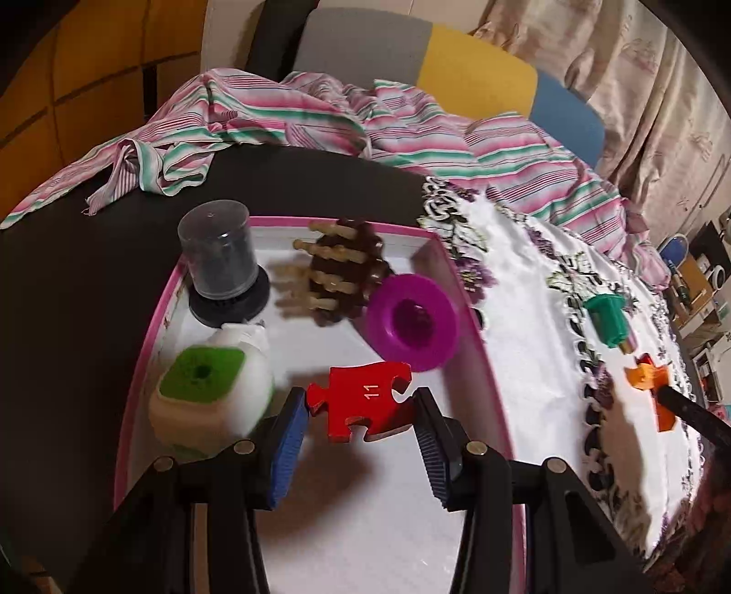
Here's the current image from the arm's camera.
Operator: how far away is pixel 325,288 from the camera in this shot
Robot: 0.153 metres.
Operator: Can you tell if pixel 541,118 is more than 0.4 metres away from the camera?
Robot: Yes.
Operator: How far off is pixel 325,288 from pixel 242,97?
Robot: 0.476 metres.
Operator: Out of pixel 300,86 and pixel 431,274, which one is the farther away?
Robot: Pixel 300,86.
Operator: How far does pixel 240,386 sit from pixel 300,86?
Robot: 0.870 metres.
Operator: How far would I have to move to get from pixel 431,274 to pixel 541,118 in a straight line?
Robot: 0.918 metres.
